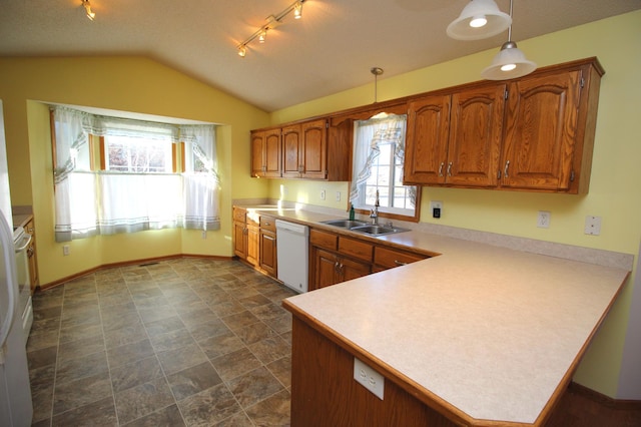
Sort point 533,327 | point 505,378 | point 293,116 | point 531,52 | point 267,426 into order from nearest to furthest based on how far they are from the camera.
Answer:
1. point 505,378
2. point 533,327
3. point 267,426
4. point 531,52
5. point 293,116

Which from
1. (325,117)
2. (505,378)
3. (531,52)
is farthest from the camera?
(325,117)

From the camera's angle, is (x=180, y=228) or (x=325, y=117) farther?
(x=180, y=228)

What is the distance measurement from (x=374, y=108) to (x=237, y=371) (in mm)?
2543

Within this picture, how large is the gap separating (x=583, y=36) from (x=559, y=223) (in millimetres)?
1212

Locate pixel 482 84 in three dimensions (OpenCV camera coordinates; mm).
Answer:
(1118, -890, 2150)

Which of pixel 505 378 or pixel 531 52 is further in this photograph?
pixel 531 52

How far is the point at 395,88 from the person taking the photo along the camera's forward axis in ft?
10.3

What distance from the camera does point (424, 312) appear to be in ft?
3.97

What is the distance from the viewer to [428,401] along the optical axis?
77 cm

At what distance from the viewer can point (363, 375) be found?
101cm

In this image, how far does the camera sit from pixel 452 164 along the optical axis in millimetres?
2352

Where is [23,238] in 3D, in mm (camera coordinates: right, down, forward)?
(-2400, 198, 2514)

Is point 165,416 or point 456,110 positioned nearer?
point 165,416

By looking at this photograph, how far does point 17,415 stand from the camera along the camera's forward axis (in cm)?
144

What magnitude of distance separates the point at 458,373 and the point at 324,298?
618 millimetres

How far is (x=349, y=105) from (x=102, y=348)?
11.0 feet

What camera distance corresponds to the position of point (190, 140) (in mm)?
4773

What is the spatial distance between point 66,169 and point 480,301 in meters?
4.51

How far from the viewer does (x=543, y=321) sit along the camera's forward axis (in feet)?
3.84

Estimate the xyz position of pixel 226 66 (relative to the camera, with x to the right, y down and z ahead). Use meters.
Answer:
(-1.14, -1.79, 3.79)

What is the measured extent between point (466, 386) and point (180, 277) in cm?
406

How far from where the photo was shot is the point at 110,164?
4.30 m
